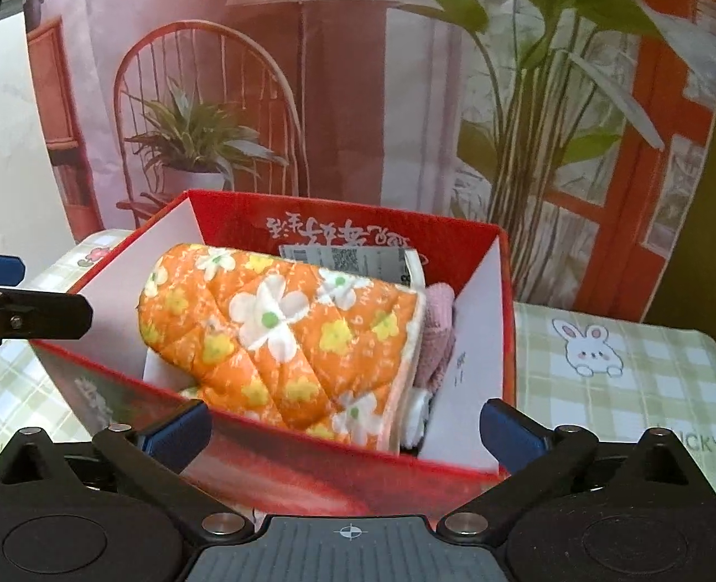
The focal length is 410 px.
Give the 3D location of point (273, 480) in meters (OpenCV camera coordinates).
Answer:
(-0.046, 0.104, 0.207)

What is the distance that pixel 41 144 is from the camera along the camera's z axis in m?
0.809

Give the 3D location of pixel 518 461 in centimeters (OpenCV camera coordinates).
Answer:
(4.4, 4.6, 10.0)

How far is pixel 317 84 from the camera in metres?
0.474

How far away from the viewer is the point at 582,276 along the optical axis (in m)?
0.468

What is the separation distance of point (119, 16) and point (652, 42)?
0.761 metres

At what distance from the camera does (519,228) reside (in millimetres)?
481

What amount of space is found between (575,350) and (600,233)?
15.2cm

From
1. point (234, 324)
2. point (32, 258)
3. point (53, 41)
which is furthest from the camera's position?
point (32, 258)

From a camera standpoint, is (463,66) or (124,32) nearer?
(463,66)

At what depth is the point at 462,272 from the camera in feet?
1.167

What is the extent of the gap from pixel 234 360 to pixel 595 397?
1.059 feet

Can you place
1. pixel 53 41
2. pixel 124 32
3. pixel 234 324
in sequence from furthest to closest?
pixel 53 41, pixel 124 32, pixel 234 324

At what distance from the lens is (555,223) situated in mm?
451

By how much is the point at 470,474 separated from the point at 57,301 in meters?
0.189

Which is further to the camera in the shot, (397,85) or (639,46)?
(397,85)

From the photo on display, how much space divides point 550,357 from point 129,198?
80.0 centimetres

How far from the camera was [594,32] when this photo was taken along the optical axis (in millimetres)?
313

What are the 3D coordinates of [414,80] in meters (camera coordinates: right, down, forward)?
(0.066, -0.242, 0.430)

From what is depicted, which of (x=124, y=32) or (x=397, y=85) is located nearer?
(x=397, y=85)

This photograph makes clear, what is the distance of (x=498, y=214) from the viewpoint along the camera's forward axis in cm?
48.4

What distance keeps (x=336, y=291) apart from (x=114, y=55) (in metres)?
0.647

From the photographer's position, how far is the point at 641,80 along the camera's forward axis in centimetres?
31.8
